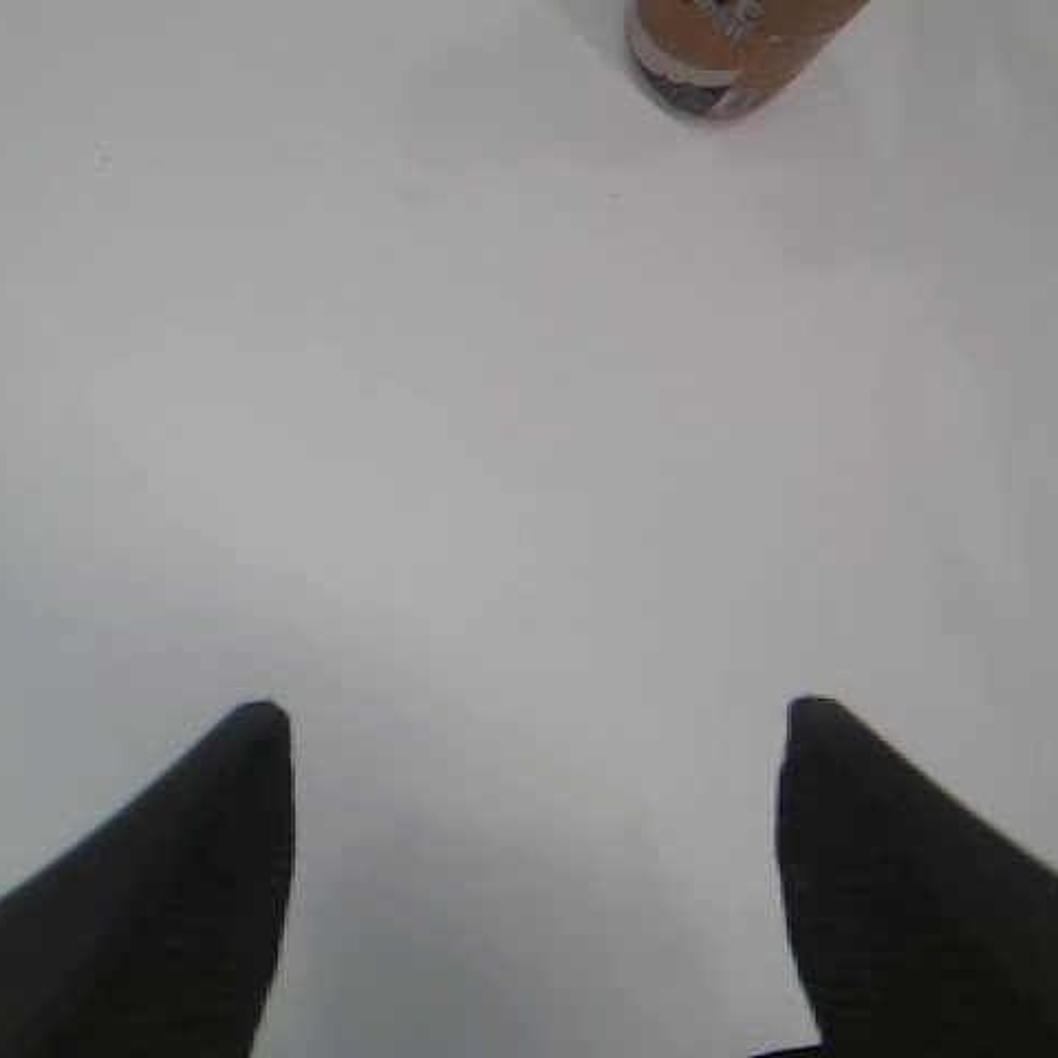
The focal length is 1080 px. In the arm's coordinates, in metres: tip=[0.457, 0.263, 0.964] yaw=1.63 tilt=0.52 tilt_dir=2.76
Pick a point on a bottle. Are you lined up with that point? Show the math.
Bottle: pixel (717, 56)
Spot straight below the gripper: (370, 670)
Gap right in the picture ≈ 0.089 m
Gap up in the picture ≈ 0.171 m
Picture right, in the arm's axes = (cos(yaw), sin(yaw)) = (cos(1.63), sin(1.63)) = (-0.059, 0.998)
Picture up, in the arm's axes = (-sin(yaw), cos(yaw)) = (-0.998, -0.059)
Move = gap right · picture right + gap up · picture up = 0.089 · (-0.059, 0.998) + 0.171 · (-0.998, -0.059) = (-0.176, 0.079) m
New position = tip + move = (0.457, 0.263) + (-0.176, 0.079) = (0.281, 0.342) m
Length of the move = √((-0.176)² + 0.079²) = 0.193 m
Lined up (within 0.02 m)? 0.193 ≥ 0.02, so no
